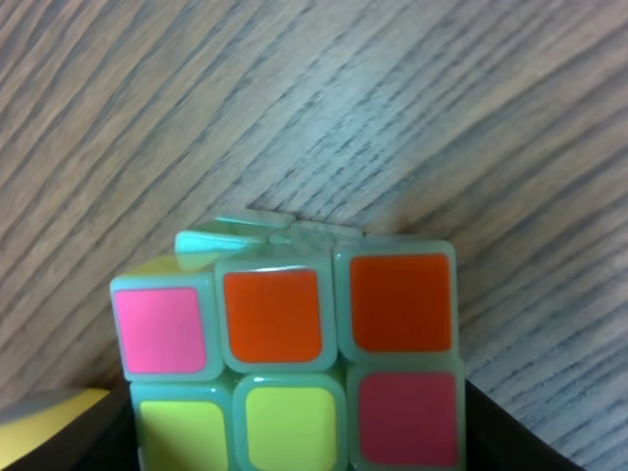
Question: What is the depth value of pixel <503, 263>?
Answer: 11.6 cm

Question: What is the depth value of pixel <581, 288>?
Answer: 11.3 cm

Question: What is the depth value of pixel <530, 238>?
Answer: 11.4 cm

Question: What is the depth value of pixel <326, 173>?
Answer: 12.2 cm

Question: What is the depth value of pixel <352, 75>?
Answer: 11.8 cm

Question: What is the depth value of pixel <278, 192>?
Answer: 12.5 cm

